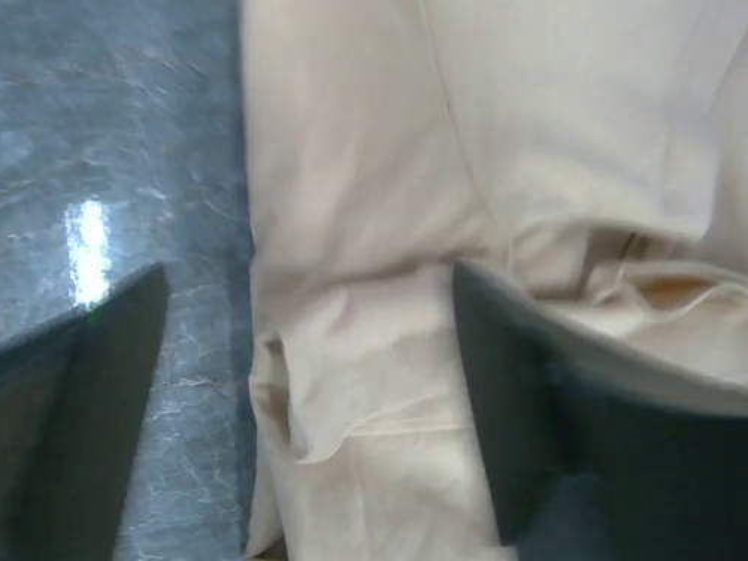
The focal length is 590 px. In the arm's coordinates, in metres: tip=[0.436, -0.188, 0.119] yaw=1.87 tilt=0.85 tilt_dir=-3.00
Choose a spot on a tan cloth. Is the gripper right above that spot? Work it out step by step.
Tan cloth: at (493, 32)
Spot straight below the gripper: (270, 241)
Error right in the image ≈ 0.094 m
Error up in the image ≈ 0.087 m
Image right, in the arm's axes = (cos(yaw), sin(yaw)) = (cos(1.87), sin(1.87)) = (-0.295, 0.956)
Image up, in the arm's axes = (-sin(yaw), cos(yaw)) = (-0.956, -0.295)
Move = error right × image right + error up × image up = 0.094 × (-0.295, 0.956) + 0.087 × (-0.956, -0.295) = (-0.111, 0.064) m
Goal = tip + move = (0.436, -0.188) + (-0.111, 0.064) = (0.325, -0.124) m
Length of the move = √((-0.111)² + 0.064²) = 0.128 m
Lined up (within 0.02 m)? 0.128 ≥ 0.02, so no
